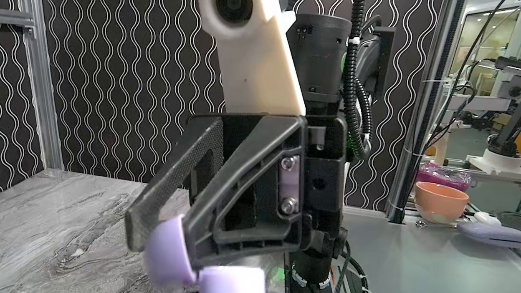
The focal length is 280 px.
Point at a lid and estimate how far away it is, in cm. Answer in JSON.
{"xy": [167, 251], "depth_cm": 9.1}
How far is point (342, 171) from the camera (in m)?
0.16
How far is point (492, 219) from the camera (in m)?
0.74
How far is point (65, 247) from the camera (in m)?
0.55
